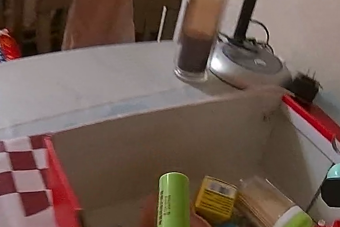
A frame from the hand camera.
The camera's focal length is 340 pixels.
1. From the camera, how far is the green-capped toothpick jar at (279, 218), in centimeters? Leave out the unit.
29.8
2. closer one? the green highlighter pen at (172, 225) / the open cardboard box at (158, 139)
green highlighter pen
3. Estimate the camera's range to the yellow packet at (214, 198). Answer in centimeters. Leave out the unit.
29.1
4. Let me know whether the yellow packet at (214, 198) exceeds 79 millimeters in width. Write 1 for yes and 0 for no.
0
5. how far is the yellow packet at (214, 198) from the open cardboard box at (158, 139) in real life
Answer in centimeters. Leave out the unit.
8.3
